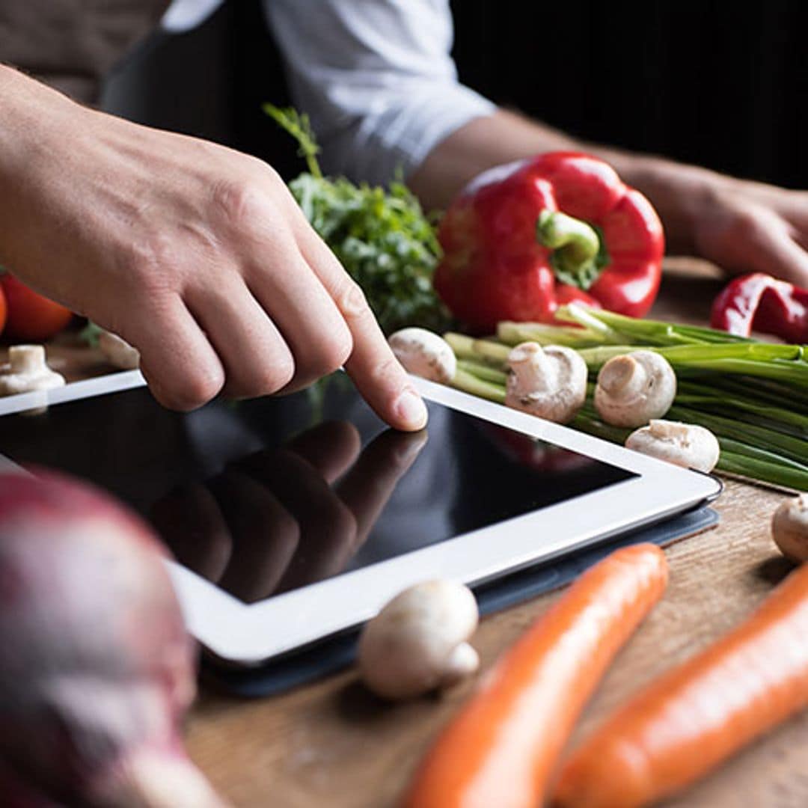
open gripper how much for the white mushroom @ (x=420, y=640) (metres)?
0.039 metres
